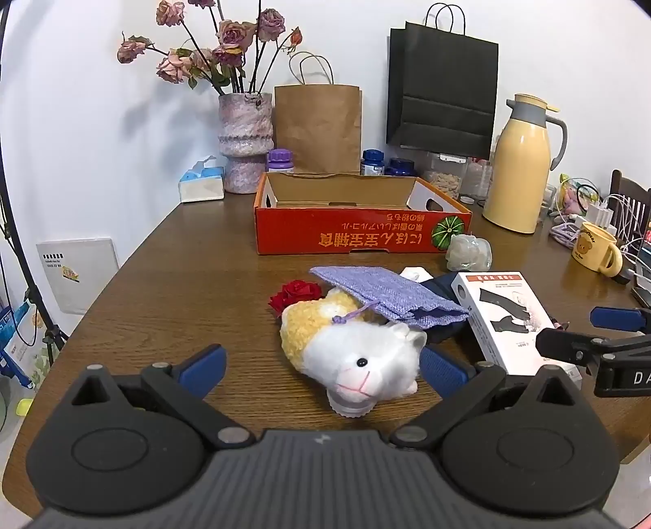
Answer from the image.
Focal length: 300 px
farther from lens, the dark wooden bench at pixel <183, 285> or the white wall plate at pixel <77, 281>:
white wall plate
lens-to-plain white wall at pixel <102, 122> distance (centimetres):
63
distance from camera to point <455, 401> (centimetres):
7
